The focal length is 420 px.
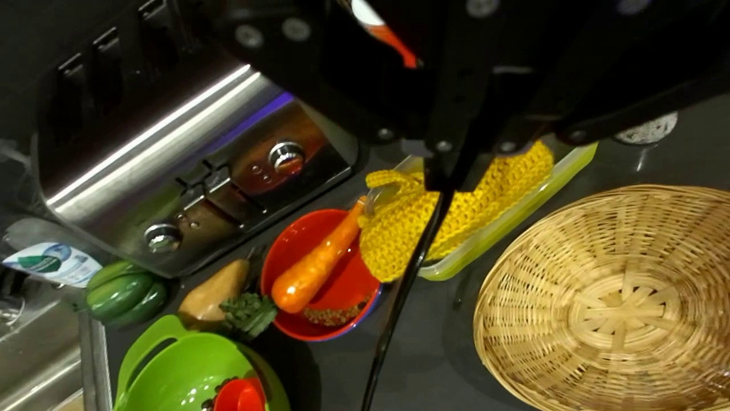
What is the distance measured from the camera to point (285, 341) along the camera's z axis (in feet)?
1.532

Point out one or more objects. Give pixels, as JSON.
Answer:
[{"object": "round tan wicker basket", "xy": [621, 308]}, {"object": "yellow-green container", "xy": [485, 242]}, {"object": "ladle", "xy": [402, 290]}, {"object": "red bowl", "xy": [346, 278]}]
